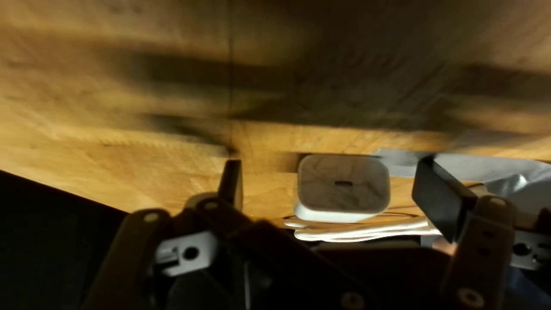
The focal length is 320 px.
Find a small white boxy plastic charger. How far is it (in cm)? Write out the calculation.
Pixel: (343, 190)
Endpoints: (298, 187), (389, 190)
Size in the image = √((389 − 298)² + (190 − 187)²) = 91 px
True size ≈ 4.1 cm
Distance = focal length × true size / size in the image = 320 × 4.1 / 91 = 14.4 cm
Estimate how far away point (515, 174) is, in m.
0.164
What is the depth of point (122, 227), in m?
0.099
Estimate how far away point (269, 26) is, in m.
0.064
